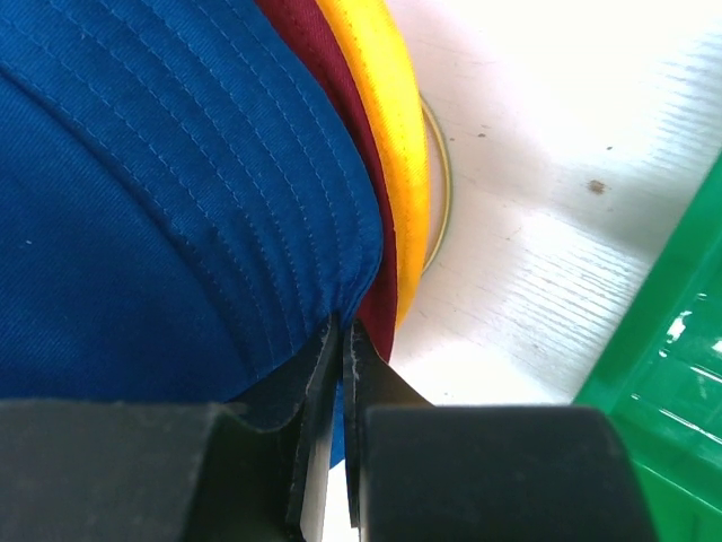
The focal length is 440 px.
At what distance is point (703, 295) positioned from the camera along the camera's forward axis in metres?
0.168

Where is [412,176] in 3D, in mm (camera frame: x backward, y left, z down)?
(-140, -16, -32)

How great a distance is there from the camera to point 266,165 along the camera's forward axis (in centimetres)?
12.9

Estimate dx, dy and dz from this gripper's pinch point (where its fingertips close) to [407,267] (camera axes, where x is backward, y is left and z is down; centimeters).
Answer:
(-0.2, -2.2, -2.0)

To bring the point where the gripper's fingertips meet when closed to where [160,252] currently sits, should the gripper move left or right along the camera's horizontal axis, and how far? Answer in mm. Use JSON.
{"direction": "left", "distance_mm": 45}

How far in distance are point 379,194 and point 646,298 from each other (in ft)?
0.284

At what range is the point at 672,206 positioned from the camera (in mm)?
169

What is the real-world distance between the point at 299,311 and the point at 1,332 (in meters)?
0.072

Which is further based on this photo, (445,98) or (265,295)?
(445,98)

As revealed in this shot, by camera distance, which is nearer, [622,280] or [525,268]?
[622,280]

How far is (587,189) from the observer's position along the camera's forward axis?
0.609 ft

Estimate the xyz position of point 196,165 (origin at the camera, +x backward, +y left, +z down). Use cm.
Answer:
(-11.9, 4.4, -3.0)

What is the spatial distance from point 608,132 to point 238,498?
0.632ft

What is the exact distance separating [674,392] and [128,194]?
0.216 meters

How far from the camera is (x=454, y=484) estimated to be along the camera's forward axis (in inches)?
1.23

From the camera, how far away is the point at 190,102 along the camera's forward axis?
0.120 metres

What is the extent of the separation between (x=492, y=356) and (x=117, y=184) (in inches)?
7.67

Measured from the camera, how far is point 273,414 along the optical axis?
7.1cm

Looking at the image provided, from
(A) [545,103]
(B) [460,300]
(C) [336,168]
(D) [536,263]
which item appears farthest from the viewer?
(B) [460,300]

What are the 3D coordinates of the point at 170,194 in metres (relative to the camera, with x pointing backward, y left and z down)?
(-0.114, 0.049, -0.021)

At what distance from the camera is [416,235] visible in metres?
0.148

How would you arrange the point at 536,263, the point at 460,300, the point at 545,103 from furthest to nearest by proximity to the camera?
1. the point at 460,300
2. the point at 536,263
3. the point at 545,103

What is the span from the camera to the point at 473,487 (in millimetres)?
31

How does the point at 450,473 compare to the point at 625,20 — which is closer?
the point at 450,473

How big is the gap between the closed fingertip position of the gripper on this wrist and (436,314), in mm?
113

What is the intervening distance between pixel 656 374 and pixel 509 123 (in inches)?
4.95

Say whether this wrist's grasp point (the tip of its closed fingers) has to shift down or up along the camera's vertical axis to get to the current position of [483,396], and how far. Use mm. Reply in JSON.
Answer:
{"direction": "down", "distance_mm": 51}
